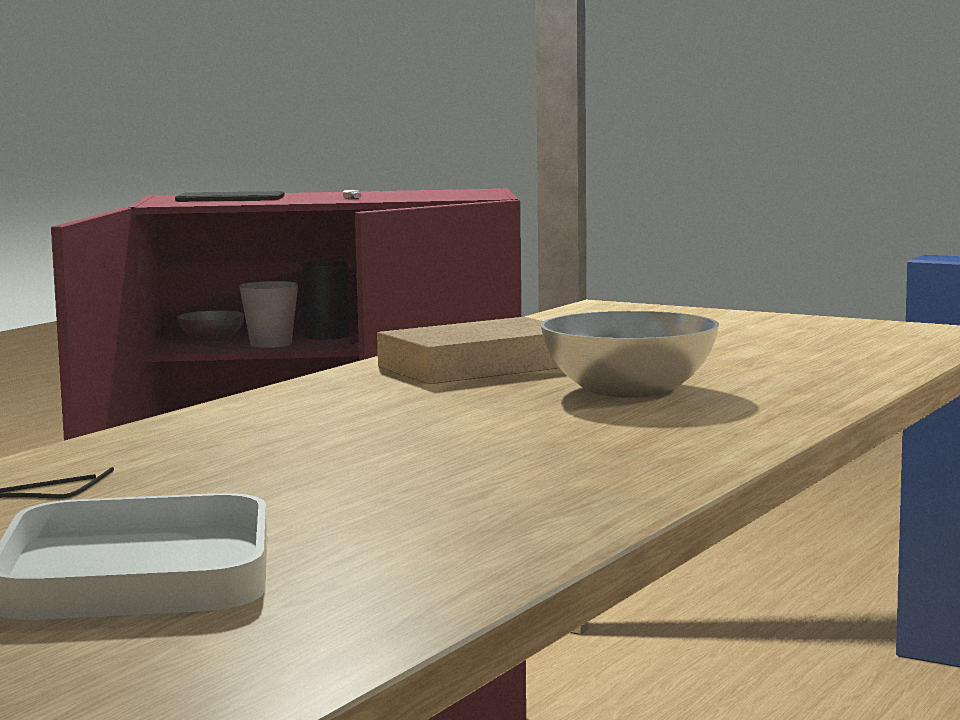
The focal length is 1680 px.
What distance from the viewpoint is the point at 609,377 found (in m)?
1.363

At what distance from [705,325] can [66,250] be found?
0.990 meters

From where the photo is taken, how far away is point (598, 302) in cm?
193.2

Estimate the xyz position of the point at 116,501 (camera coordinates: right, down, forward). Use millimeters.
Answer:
(-218, 85, 1005)

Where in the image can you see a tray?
(130,548)

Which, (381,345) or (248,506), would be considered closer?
(248,506)

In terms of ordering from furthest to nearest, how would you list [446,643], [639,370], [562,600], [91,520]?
[639,370] > [91,520] > [562,600] > [446,643]

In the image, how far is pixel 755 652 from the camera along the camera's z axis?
3.000 m

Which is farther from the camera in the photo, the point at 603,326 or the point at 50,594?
the point at 603,326

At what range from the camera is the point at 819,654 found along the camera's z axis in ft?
9.792

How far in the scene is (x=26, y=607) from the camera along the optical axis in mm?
855

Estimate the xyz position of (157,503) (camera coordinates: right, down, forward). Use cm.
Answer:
(-19.4, 8.6, 100.8)

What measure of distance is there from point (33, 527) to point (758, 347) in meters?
0.832

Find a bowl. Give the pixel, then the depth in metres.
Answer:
(629, 356), 1.346 metres

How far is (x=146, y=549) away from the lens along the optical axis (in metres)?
0.967

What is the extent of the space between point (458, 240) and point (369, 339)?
194 millimetres

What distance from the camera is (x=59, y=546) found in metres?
0.976

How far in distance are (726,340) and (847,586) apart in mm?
1834

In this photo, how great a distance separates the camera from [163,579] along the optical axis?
0.860 metres
